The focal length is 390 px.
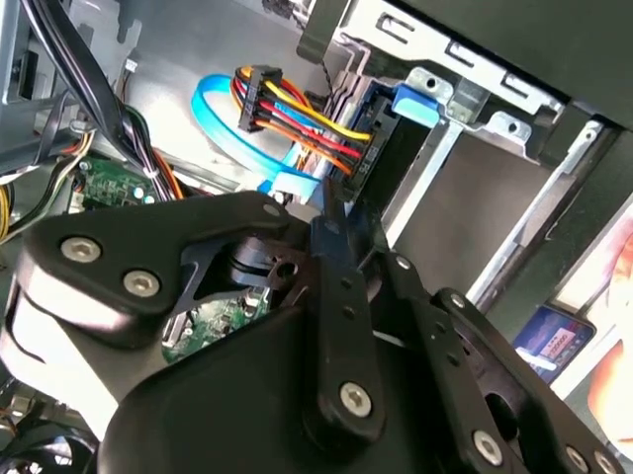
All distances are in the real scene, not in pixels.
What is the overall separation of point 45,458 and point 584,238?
1.284 ft

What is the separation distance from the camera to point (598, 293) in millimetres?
366

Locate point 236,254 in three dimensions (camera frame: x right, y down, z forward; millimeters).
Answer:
(-22, 5, 108)

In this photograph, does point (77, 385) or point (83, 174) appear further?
point (83, 174)

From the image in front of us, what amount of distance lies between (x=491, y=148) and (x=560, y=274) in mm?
101

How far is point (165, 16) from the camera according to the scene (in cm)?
26.5

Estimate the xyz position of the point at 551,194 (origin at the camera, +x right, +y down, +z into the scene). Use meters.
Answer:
(0.089, -0.015, 0.147)

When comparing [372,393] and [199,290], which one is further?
[199,290]

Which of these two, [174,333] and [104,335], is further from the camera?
[174,333]

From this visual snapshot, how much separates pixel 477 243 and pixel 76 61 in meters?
0.207

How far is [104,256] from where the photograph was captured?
71 millimetres

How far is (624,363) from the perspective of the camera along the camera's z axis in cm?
38.8

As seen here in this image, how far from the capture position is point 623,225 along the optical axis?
340mm

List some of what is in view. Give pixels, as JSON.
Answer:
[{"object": "flat blue data cable", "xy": [228, 141]}]

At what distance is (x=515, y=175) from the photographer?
0.634ft

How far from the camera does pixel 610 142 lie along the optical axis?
0.136 metres

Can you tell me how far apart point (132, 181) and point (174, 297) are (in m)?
0.254

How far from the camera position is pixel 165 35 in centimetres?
26.9
